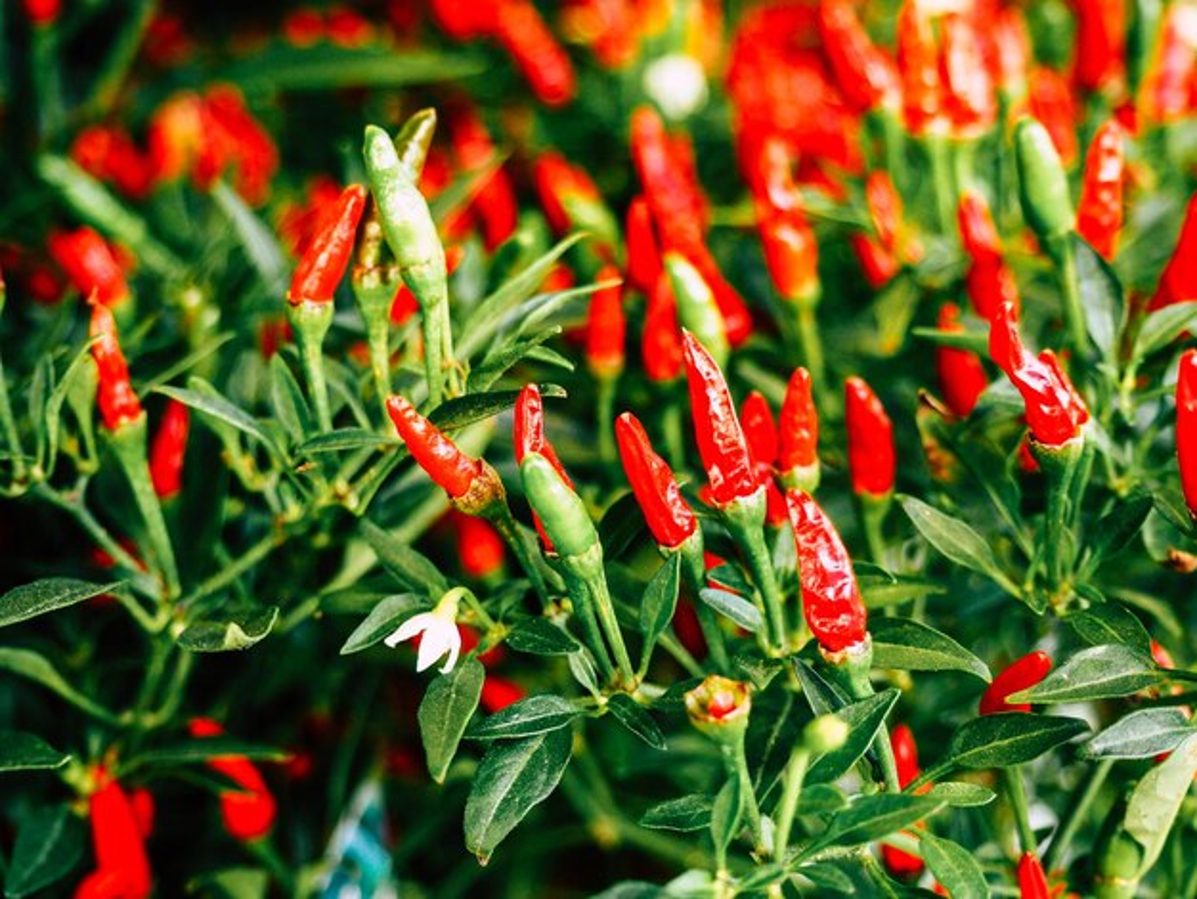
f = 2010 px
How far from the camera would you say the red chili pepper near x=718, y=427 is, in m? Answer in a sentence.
The distance from the camera to the red chili pepper near x=718, y=427 is 0.366 meters.
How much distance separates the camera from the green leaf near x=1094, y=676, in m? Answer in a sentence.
The distance between the lens and the green leaf near x=1094, y=676 is 0.354 meters.
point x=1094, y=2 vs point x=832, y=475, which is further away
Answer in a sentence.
Between point x=1094, y=2 and point x=832, y=475, the object deeper in the scene is point x=1094, y=2.
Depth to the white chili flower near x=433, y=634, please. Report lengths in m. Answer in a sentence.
The range from the camera to the white chili flower near x=433, y=634 is 0.354 meters.
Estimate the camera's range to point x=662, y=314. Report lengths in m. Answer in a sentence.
Point x=662, y=314 appears at a camera distance of 0.442 meters.
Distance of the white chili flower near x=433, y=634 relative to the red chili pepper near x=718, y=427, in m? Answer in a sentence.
The vector from the red chili pepper near x=718, y=427 to the white chili flower near x=433, y=634 has a length of 0.064 meters.
